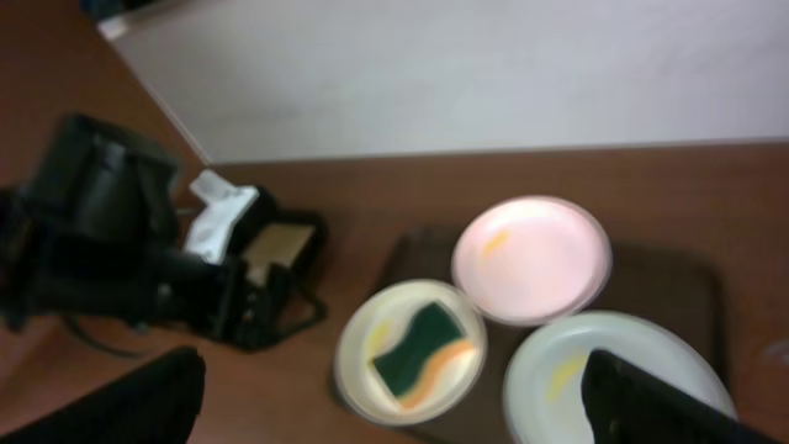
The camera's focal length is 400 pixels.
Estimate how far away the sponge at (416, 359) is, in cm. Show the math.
Real size ≈ 10.8 cm
Endpoints: (389, 389), (454, 321)
Size in pixels = √((454 − 389)² + (389 − 321)²) = 94 px
Depth = focal length × real size ÷ size in pixels = 400 × 10.8 ÷ 94 = 46.0 cm
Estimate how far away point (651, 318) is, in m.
0.432
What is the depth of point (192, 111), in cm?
98.2
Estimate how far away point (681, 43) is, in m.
0.504
